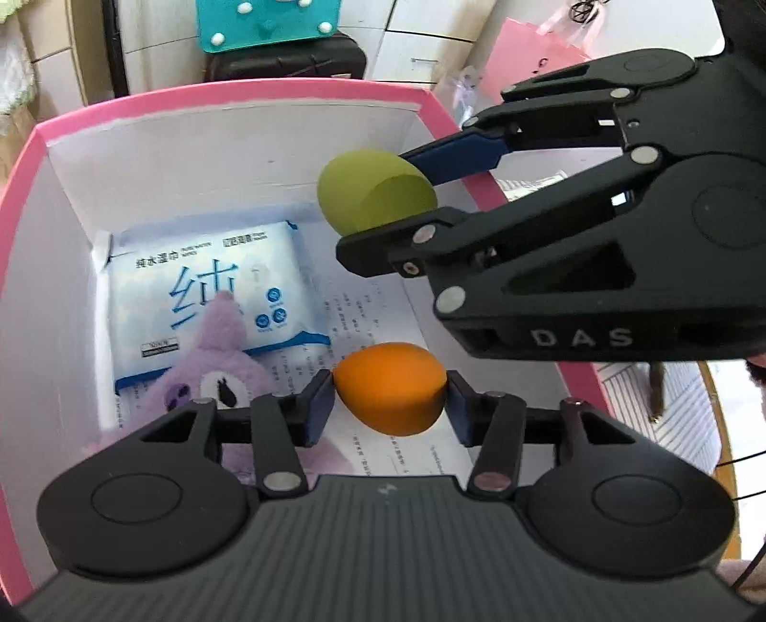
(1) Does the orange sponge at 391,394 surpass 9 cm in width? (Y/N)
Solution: N.
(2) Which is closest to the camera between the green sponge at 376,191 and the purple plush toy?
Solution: The green sponge.
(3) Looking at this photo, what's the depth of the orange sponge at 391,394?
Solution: 13.0 cm.
